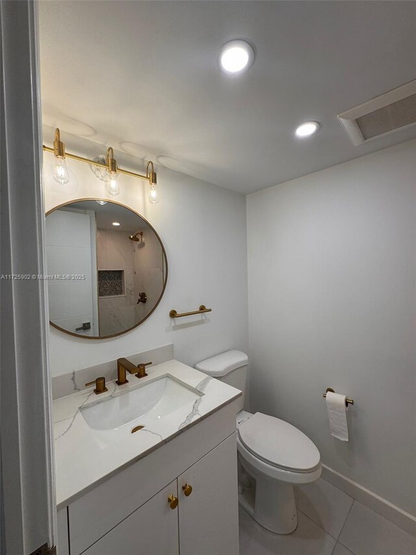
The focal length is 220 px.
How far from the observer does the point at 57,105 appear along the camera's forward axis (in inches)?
36.1

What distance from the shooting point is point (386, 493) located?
1.36 meters

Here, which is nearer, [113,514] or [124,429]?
[113,514]

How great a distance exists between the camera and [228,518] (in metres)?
1.05

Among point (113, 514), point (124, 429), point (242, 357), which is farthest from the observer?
point (242, 357)

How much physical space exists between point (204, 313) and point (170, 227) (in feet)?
2.27

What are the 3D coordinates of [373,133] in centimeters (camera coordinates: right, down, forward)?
(87, -75, 114)

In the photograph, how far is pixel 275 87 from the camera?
2.83ft

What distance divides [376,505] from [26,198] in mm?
2324

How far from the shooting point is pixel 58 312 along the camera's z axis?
1054 millimetres

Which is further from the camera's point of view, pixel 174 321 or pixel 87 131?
pixel 174 321

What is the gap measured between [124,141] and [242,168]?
773 mm

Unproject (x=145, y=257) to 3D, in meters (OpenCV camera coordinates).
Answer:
(-0.39, -0.12, 1.37)

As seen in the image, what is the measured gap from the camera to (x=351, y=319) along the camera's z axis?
1.46 metres

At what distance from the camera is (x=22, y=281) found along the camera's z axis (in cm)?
36

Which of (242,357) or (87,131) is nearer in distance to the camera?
(87,131)

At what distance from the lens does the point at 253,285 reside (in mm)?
2033

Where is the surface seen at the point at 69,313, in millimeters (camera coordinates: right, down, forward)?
(-692, 179, 1092)

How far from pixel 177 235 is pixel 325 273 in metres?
1.09

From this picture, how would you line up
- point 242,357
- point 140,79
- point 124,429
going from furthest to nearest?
1. point 242,357
2. point 124,429
3. point 140,79

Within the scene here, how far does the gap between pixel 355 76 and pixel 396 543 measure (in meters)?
2.34

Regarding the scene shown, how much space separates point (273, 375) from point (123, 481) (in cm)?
146

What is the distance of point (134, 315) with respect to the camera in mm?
1308
